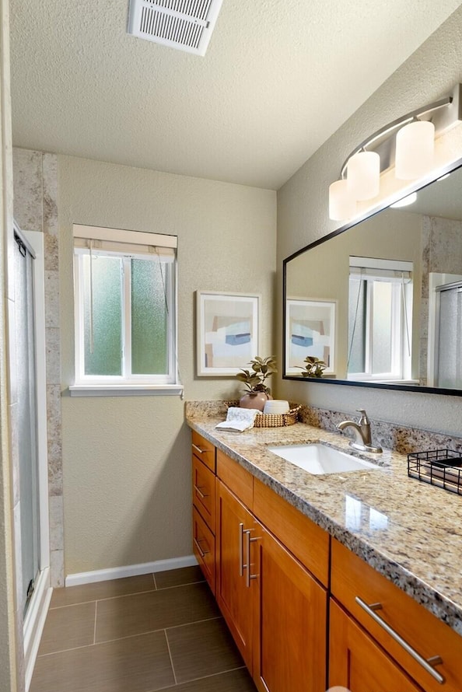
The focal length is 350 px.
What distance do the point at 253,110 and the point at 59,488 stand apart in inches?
85.7

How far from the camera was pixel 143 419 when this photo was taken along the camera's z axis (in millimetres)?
2102

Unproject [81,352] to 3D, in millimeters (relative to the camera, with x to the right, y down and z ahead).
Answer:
(-884, 42, 2082)

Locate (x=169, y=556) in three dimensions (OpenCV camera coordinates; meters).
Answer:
(-0.38, 1.30, 2.14)

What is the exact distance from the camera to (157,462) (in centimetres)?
213

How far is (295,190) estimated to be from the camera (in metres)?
2.15

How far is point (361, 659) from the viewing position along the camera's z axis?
2.27 ft

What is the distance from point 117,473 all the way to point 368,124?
218cm

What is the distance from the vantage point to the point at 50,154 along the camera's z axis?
77.1 inches

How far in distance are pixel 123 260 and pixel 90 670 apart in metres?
2.00

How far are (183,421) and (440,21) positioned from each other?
6.81ft

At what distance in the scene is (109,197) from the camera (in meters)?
2.06

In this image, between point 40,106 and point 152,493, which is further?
point 152,493

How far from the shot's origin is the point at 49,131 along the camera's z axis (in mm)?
1765

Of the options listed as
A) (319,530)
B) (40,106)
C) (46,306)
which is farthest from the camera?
(46,306)

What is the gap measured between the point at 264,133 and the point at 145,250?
92 centimetres

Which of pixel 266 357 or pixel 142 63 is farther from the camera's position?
pixel 266 357

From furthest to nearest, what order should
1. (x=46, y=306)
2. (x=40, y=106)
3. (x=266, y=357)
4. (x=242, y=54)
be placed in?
(x=266, y=357)
(x=46, y=306)
(x=40, y=106)
(x=242, y=54)

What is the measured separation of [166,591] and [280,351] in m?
1.54

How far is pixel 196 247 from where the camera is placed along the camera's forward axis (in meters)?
2.22

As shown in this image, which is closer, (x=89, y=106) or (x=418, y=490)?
(x=418, y=490)

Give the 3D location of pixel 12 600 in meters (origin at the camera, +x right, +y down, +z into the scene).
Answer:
(-0.57, 0.66, 0.90)

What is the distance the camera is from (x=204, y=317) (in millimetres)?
2200
